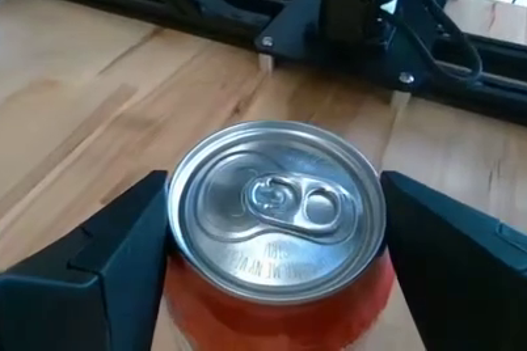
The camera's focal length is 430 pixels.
Operator: lateral delta fingertips to the orange can at (275, 227)
Answer in cm.
Robot: To be in line with the orange can at (275, 227), the fingertips should slide 0.4 cm to the left.
Operator: Range to the orange can at (275, 227), in cm?
Robot: The distance between the camera and the orange can at (275, 227) comes out to 9.4 cm.
